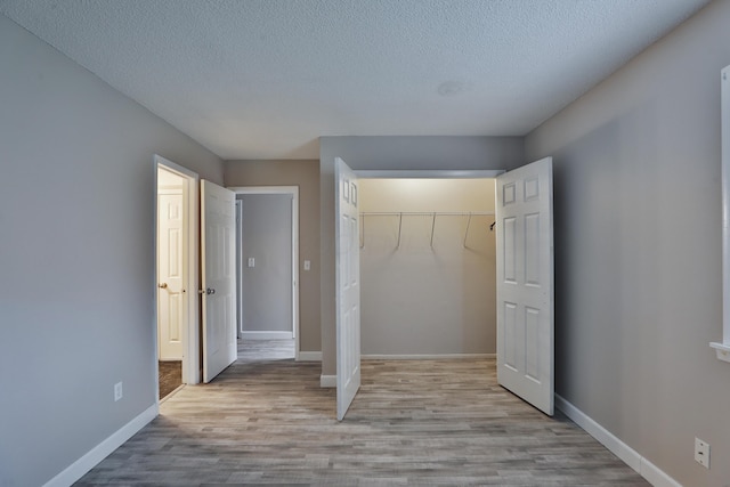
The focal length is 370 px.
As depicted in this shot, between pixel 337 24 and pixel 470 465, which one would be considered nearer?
pixel 337 24

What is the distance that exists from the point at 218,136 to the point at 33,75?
165 centimetres

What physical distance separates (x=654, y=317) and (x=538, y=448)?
3.56ft

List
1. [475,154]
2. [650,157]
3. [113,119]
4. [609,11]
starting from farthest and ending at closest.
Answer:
[475,154] → [113,119] → [650,157] → [609,11]

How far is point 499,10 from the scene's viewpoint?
166 centimetres

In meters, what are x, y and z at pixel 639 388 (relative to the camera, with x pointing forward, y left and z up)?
(2.11, -1.56, -0.82)

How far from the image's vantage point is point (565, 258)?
2.90 m

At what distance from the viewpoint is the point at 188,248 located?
3.58 meters

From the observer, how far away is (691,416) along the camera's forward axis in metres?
1.77

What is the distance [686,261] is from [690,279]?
89 mm

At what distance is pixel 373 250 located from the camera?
4367mm

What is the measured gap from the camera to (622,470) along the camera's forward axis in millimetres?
2125

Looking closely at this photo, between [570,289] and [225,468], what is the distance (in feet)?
8.69

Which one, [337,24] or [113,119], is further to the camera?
[113,119]

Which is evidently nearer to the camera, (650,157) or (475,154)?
(650,157)

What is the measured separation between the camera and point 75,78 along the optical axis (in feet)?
6.91

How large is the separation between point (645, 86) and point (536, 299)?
5.18ft

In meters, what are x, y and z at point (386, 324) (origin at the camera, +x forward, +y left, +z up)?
(4.34, -0.25, -0.94)

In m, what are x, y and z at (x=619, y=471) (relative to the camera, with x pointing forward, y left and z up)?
(2.12, -1.45, -1.30)

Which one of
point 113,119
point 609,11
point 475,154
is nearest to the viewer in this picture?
point 609,11

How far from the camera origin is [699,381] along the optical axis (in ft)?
5.67

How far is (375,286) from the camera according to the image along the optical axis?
4352mm

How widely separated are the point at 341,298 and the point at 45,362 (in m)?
1.75
